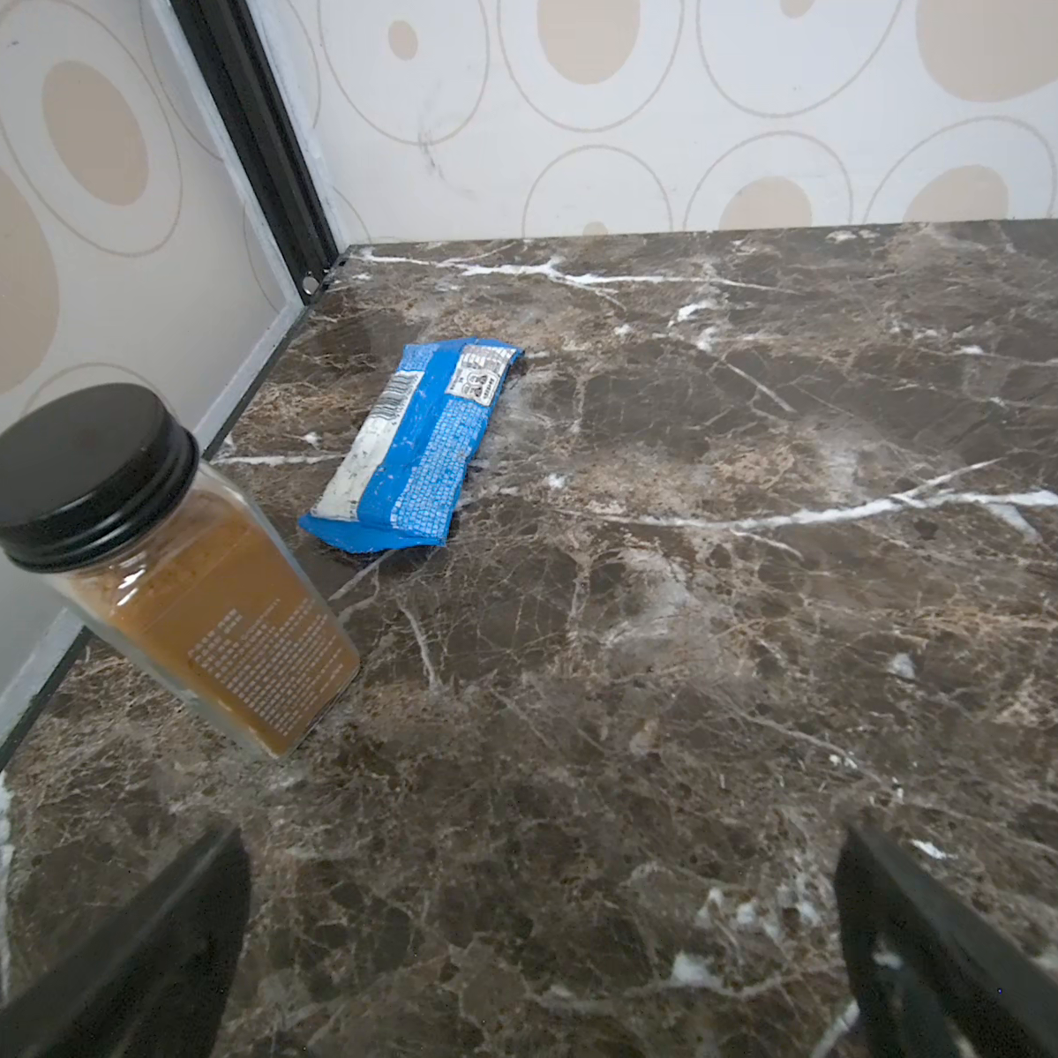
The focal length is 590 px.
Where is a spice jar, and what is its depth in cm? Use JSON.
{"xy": [92, 490], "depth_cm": 11.9}
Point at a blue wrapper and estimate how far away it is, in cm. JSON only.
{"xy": [392, 493], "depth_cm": 23.9}
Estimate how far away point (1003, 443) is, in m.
0.233
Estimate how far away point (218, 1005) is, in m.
0.086
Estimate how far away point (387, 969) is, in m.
0.153
